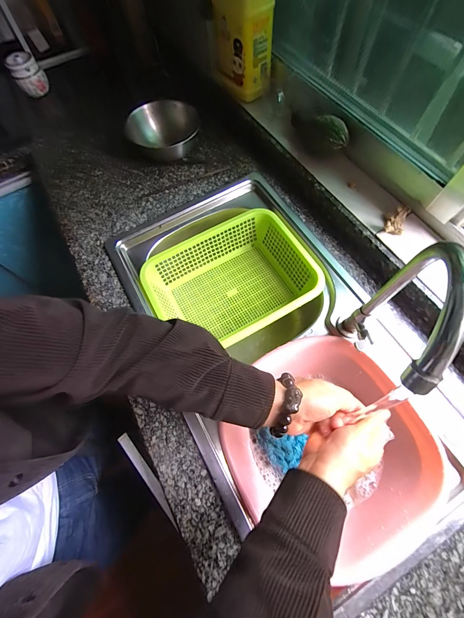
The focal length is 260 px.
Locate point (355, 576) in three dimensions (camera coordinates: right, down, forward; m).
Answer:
(0.163, 0.353, 0.349)

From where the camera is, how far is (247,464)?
0.449 meters

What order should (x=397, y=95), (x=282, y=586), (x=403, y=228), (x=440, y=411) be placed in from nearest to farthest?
1. (x=282, y=586)
2. (x=440, y=411)
3. (x=403, y=228)
4. (x=397, y=95)

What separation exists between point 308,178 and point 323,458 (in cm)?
53.6

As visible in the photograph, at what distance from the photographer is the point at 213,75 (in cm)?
70.4

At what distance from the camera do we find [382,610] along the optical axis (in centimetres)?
34.2

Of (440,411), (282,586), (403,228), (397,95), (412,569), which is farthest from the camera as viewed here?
(397,95)

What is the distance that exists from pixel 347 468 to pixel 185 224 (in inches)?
21.97

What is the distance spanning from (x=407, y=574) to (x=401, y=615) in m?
0.043

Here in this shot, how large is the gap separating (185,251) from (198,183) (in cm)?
18.7

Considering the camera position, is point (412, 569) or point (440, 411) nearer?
point (412, 569)

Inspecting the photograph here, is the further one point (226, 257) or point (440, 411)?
point (226, 257)

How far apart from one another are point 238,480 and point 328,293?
37.3cm

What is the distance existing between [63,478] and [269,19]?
3.101 feet

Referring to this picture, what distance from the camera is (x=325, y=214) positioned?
1.881 ft

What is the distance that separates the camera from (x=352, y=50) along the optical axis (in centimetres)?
68.1

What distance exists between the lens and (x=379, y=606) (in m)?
0.343

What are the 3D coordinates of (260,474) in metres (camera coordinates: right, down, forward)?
(0.050, 0.289, 0.462)

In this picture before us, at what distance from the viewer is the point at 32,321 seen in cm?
22.0

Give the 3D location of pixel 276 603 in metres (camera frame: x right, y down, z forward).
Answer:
(0.035, 0.235, 0.210)

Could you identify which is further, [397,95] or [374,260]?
[397,95]

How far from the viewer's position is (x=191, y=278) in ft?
2.173

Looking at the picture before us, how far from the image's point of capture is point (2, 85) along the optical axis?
0.868 meters
